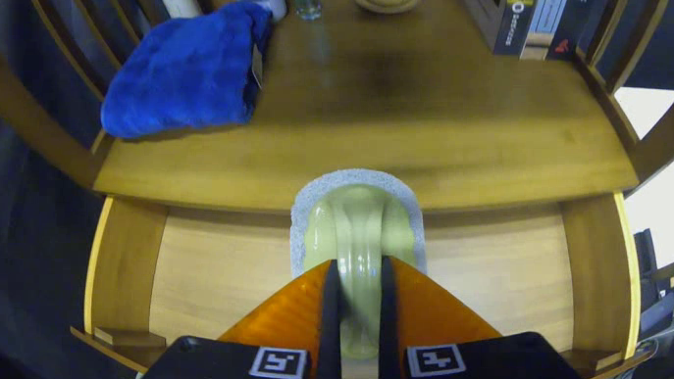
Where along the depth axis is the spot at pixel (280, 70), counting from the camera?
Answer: Maybe 314 mm.
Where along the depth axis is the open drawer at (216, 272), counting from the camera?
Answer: Maybe 345 mm.
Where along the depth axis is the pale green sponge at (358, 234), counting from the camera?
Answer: Maybe 149 mm.
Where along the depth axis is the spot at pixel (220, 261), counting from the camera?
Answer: Maybe 350 mm.
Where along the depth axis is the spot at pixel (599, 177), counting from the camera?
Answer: Maybe 205 mm.
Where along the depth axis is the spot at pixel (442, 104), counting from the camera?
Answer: Maybe 264 mm.
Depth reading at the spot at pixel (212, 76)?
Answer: The camera is 239 mm from the spot at pixel (212, 76).
